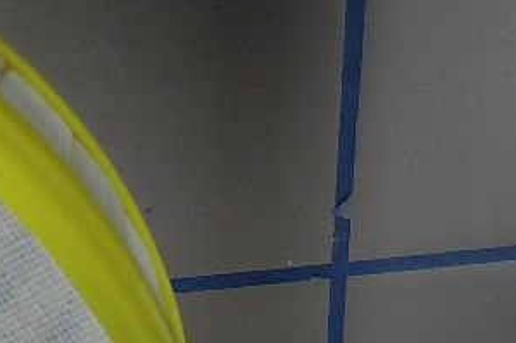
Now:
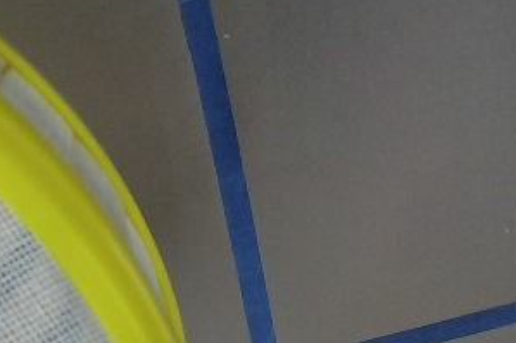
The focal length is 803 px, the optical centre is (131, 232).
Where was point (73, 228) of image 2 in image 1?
moved
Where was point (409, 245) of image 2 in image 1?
hidden
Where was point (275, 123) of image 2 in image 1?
out of view
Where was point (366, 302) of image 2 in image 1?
hidden
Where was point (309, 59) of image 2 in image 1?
out of view
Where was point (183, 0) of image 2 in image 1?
out of view
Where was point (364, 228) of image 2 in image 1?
hidden
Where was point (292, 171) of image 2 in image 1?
out of view
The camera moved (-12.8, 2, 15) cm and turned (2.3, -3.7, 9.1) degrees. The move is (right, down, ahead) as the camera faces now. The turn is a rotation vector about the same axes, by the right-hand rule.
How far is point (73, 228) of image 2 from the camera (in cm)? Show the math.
Same point in image 1: it moved, so can't triangulate
Depth by eye ≈ 10.6 cm
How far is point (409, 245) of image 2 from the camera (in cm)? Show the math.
Same point in image 1: hidden, so can't triangulate
Depth by eye ≈ 30.9 cm
